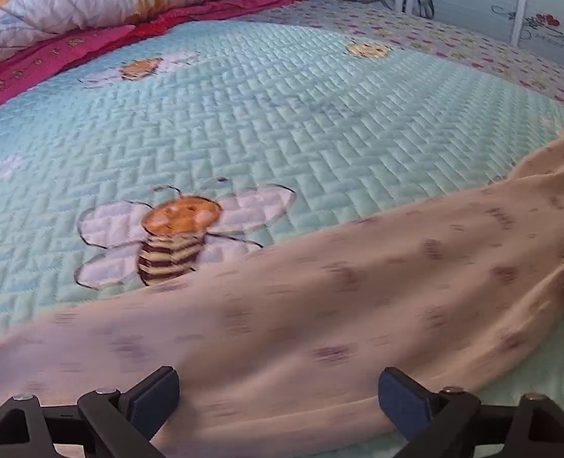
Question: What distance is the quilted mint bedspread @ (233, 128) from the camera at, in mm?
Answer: 340 mm

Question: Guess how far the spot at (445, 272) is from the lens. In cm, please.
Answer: 18.4 cm

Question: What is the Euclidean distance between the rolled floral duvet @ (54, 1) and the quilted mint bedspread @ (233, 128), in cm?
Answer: 49.3 cm

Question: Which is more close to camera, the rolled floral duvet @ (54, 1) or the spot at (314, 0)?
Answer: The rolled floral duvet @ (54, 1)

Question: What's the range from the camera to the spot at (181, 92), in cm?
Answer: 41.1 cm

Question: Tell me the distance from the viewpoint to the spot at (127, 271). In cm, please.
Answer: 20.8 cm

